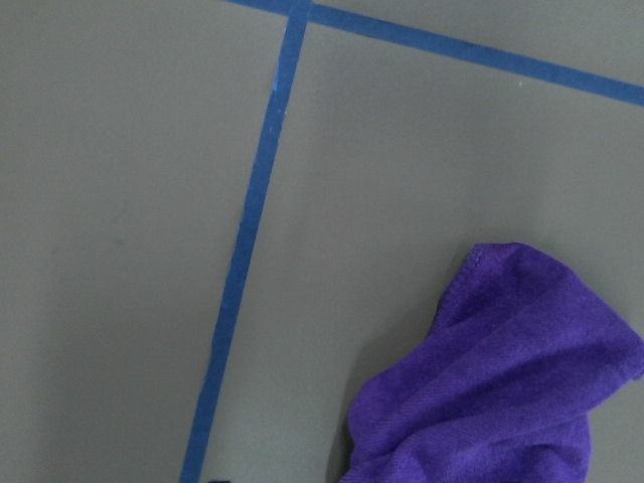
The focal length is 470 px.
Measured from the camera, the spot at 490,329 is 0.22 metres away.
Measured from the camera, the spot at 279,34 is 0.24 metres away.
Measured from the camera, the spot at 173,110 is 0.24 metres away.
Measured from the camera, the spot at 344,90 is 0.24 metres away.
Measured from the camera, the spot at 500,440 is 0.19 metres away.
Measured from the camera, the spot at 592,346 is 0.20 metres away.
